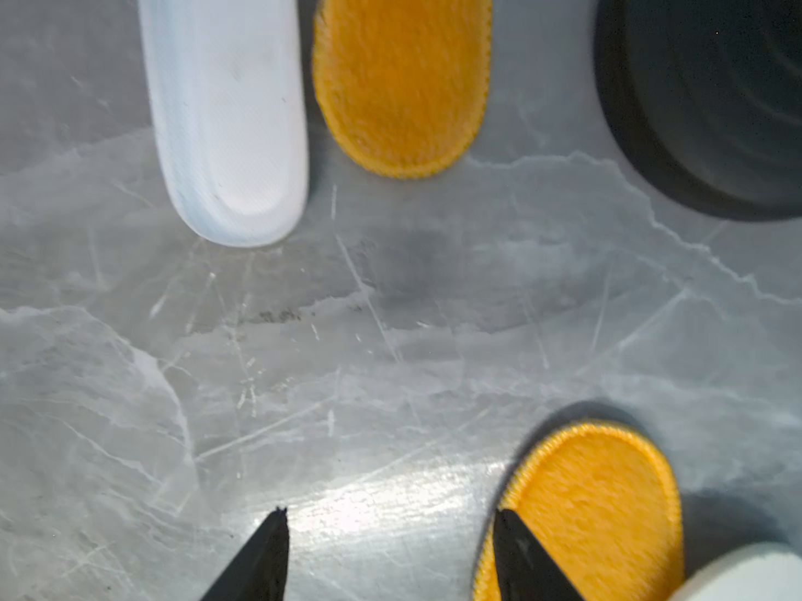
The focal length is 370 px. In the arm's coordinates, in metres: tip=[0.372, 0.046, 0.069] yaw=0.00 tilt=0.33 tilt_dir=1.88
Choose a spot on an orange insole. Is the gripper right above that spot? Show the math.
Orange insole: pixel (401, 56)
Spot straight below the gripper: (409, 427)
Gap right in the image ≈ -0.004 m
Gap up in the image ≈ 0.129 m
Image right, in the arm's axes = (cos(yaw), sin(yaw)) = (cos(0.00), sin(0.00)) = (1.000, 0.000)
Image up, in the arm's axes = (-sin(yaw), cos(yaw)) = (0.000, 1.000)
Move = gap right × image right + gap up × image up = -0.004 × (1.000, 0.000) + 0.129 × (0.000, 1.000) = (-0.004, 0.129) m
Goal = tip + move = (0.372, 0.046) + (-0.004, 0.129) = (0.368, 0.175) m
Length of the move = √((-0.004)² + 0.129²) = 0.129 m
Lined up (within 0.02 m)? 0.129 ≥ 0.02, so no
